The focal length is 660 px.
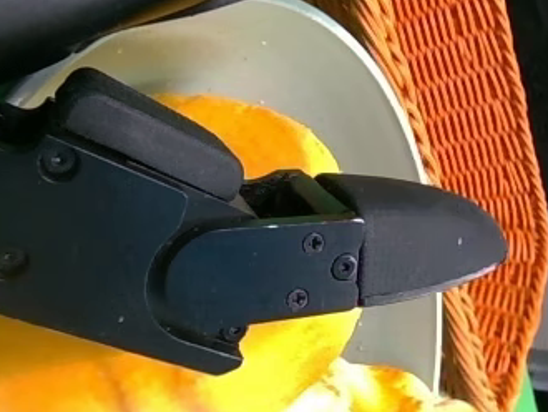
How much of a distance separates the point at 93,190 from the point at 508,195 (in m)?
0.410

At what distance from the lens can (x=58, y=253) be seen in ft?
0.245

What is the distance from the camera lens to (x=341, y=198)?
0.305ft

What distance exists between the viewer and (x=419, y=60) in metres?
0.411

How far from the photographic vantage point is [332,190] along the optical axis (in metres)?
0.095

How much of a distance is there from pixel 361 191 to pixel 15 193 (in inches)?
1.72

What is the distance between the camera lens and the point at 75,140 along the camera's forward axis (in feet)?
0.241

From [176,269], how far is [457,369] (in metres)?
0.251

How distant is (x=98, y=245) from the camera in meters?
0.076

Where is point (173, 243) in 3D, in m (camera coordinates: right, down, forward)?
(-0.012, 0.004, 0.081)

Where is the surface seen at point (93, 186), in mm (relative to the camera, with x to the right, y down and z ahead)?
(-19, -2, 74)

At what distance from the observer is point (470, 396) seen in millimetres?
303

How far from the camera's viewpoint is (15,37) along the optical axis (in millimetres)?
56

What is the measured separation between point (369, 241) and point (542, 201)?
390 mm

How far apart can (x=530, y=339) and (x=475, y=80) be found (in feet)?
0.548

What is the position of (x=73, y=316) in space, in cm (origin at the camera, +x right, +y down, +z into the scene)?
(-2.2, 1.2, 7.7)

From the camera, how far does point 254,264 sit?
0.084 meters
